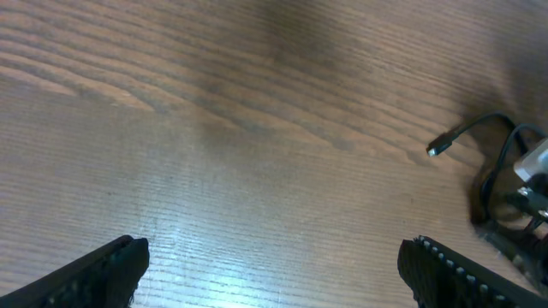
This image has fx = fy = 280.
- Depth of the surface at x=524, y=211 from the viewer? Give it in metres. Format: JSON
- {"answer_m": 0.272}
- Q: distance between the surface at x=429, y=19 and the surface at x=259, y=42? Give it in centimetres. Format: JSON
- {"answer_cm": 17.9}
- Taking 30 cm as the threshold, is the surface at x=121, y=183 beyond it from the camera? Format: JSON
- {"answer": false}
